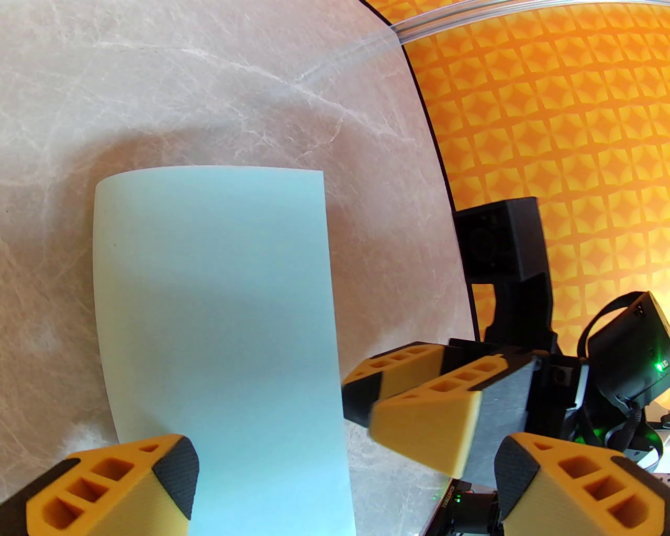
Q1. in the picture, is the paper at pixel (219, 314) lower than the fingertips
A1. no

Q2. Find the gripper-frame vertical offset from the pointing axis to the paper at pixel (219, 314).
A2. up by 2.5cm

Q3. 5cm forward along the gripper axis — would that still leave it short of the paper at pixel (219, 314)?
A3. no

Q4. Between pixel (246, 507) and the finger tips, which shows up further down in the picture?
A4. pixel (246, 507)

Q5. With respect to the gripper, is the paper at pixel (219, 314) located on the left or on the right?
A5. left

